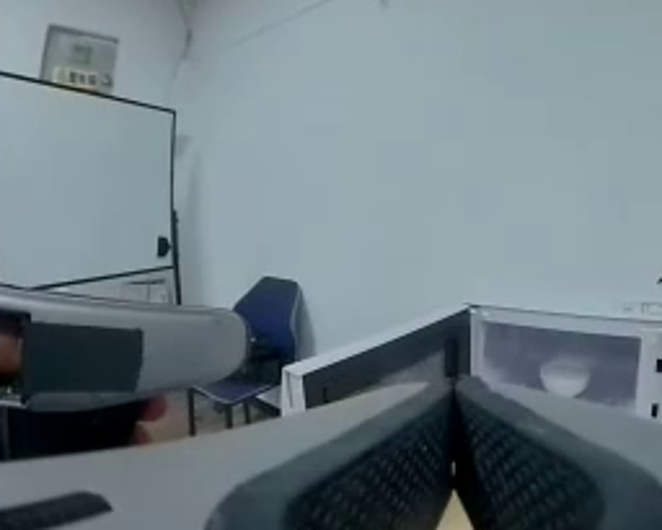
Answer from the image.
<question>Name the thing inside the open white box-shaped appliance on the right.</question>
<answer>A white bowl</answer>
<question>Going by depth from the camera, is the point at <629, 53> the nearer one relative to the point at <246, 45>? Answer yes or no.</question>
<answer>yes</answer>
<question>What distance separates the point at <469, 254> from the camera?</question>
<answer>1.22 meters</answer>
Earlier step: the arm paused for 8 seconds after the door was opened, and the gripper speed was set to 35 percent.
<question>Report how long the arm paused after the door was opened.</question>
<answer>The arm paused for 8 seconds.</answer>
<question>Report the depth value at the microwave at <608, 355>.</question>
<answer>0.52 meters</answer>
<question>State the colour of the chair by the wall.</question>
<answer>The chair is dark blue.</answer>
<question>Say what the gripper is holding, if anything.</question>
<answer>Nothing visible</answer>
